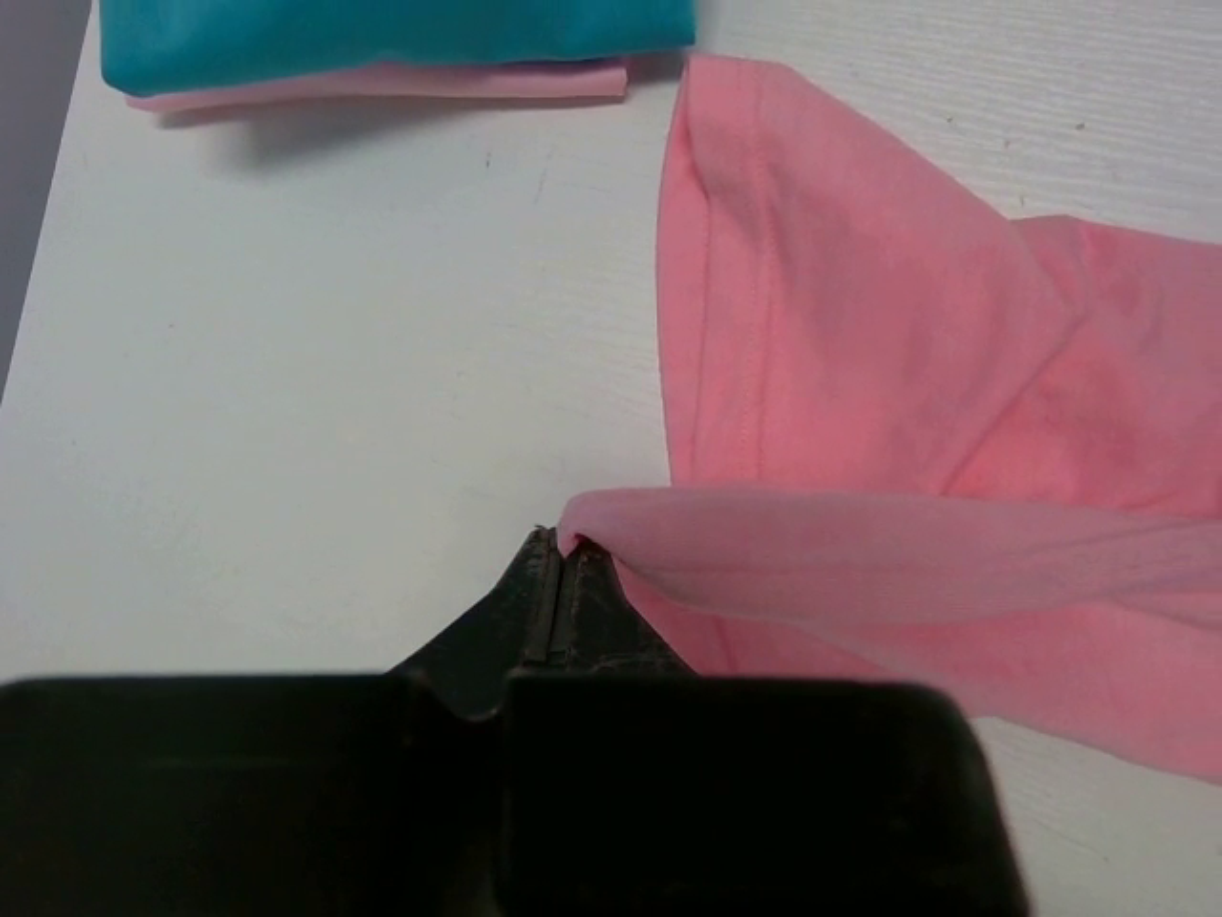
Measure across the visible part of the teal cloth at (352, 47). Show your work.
True span ≈ 19.3 cm
Endpoints: (102, 47), (682, 47)
Span in pixels = 682 − 102 = 580 px
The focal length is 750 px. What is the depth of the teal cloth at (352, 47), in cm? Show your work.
Distance from the camera = focal length × true span / span in pixels = 750 × 19.3 / 580 = 25.0 cm
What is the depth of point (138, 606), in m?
0.336
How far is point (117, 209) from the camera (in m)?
0.343
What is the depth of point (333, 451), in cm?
30.6
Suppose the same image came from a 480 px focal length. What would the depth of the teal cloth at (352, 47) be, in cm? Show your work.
Distance from the camera = focal length × true span / span in pixels = 480 × 19.3 / 580 = 16.0 cm
